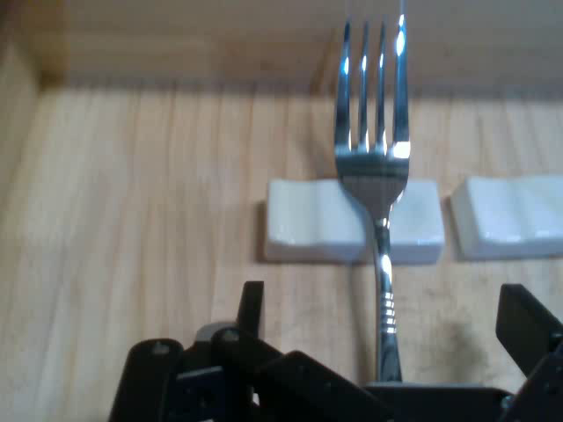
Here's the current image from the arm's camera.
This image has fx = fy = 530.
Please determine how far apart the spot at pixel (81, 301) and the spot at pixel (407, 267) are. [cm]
13.6 cm
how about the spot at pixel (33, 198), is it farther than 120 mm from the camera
Yes
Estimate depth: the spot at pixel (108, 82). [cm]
27.4 cm
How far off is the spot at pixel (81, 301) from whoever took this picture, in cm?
21.8 cm
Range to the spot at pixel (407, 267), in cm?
22.8 cm
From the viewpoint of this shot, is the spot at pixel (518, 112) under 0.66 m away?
Yes
